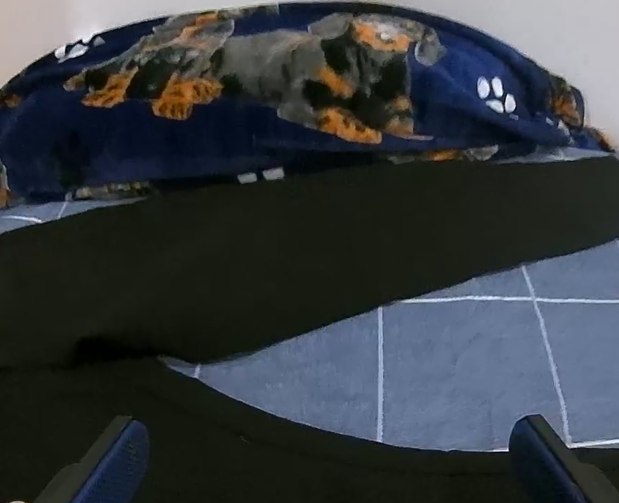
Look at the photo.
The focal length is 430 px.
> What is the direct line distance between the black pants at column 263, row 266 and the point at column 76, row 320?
The distance is about 0.16 metres.
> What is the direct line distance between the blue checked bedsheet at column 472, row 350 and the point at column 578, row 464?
The distance is about 0.21 metres.
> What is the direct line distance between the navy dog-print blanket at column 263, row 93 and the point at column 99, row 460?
The distance is about 0.38 metres.
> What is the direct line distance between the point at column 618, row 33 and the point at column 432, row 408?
The distance is about 0.60 metres.
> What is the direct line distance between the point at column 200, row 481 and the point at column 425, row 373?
The distance is about 0.16 metres.
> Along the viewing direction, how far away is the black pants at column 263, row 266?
Around 0.34 metres.
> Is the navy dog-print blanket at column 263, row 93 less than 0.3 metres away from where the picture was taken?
No
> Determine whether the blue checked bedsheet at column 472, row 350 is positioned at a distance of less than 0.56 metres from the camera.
Yes
